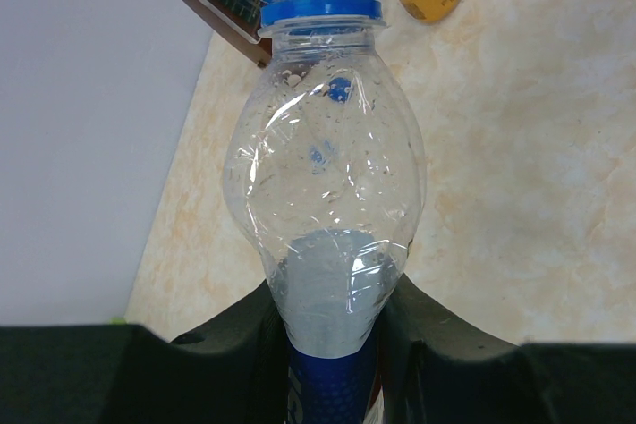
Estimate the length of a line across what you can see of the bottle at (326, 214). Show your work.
Real size ≈ 4.7 cm
Edges: (232, 214), (419, 214)
Size in the image = 419 − 232 = 187 px
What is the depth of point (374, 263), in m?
0.090
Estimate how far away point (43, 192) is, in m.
0.560
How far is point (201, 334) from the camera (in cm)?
7.7
